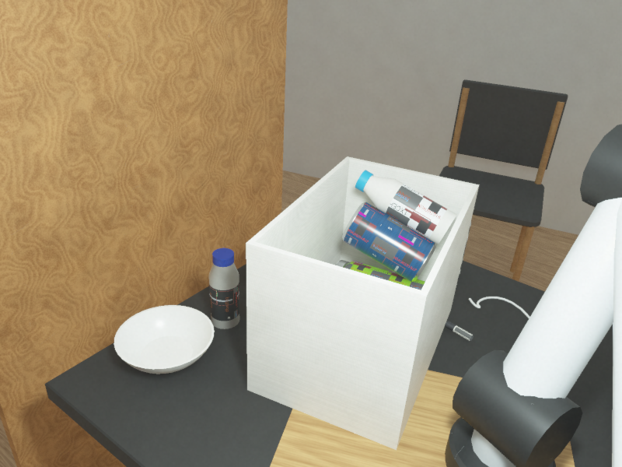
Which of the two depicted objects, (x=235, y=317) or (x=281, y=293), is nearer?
(x=281, y=293)

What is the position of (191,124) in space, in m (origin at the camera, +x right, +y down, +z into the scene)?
(-0.210, -0.192, 0.940)

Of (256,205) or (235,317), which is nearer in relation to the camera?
(235,317)

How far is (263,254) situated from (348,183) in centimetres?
29.5

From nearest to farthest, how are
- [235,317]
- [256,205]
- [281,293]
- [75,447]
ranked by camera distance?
[281,293]
[235,317]
[75,447]
[256,205]

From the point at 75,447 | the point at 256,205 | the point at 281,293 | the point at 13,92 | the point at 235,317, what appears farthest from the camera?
the point at 256,205

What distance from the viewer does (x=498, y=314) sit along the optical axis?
857 mm

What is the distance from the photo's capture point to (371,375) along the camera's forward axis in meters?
0.588

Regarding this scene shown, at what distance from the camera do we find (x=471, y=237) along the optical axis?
2844 mm

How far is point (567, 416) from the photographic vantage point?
516 mm

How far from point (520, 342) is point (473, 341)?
0.263 m

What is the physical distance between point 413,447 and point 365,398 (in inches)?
3.45

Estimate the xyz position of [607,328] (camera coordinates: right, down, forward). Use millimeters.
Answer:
(282, 90, 509)

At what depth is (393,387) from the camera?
582 millimetres

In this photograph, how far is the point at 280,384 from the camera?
2.158ft

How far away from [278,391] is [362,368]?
0.436 feet

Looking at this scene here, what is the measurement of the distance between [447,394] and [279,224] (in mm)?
317

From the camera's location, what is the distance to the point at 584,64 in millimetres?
2566

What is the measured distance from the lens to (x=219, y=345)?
0.761m

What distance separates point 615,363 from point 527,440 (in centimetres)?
12.0

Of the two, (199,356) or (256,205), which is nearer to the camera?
(199,356)

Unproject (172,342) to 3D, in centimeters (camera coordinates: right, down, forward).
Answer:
(-19.6, 15.3, 75.5)

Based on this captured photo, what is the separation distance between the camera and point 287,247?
2.210 ft
